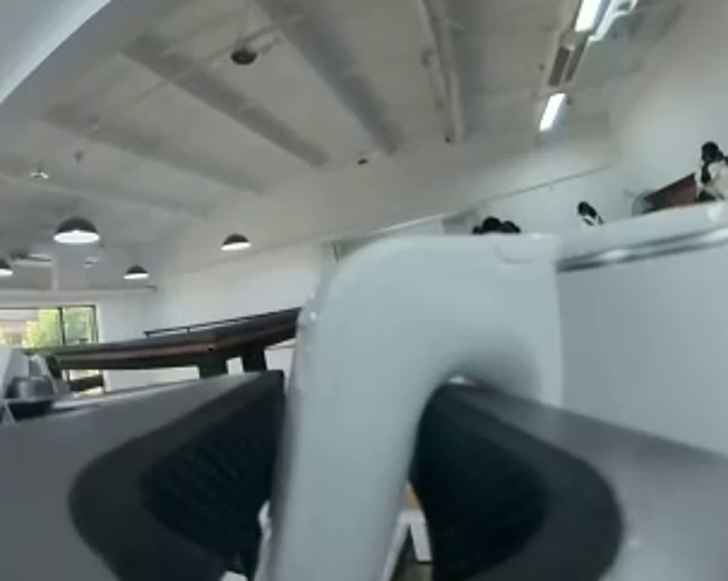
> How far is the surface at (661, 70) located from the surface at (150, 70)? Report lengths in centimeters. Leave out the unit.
647.7
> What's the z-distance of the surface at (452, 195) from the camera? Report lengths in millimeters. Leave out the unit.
6484
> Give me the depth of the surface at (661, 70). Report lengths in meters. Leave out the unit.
3.409
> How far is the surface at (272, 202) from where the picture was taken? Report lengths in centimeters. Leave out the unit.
719.2
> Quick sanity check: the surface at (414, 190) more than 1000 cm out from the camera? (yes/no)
No
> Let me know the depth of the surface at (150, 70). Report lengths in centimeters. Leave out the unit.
313.3
